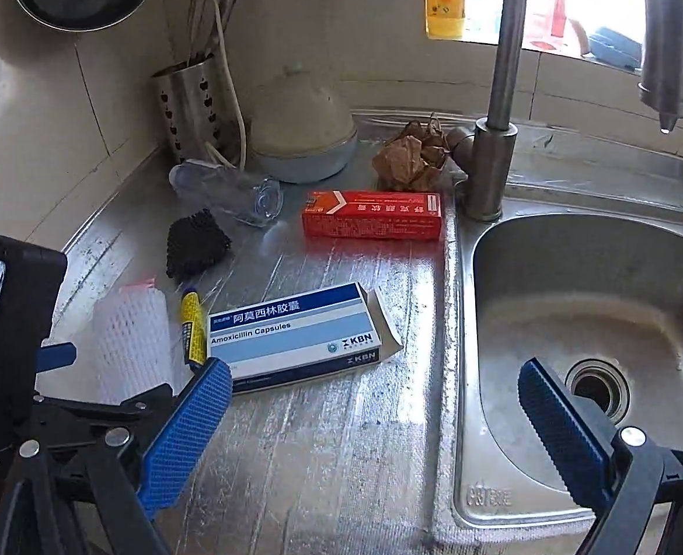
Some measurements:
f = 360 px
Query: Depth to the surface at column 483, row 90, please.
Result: 42.3 cm.
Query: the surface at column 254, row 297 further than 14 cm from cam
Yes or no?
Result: Yes.
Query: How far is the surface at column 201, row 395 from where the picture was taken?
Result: 9.0 cm.
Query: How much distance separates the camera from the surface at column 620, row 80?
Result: 34.0 cm.
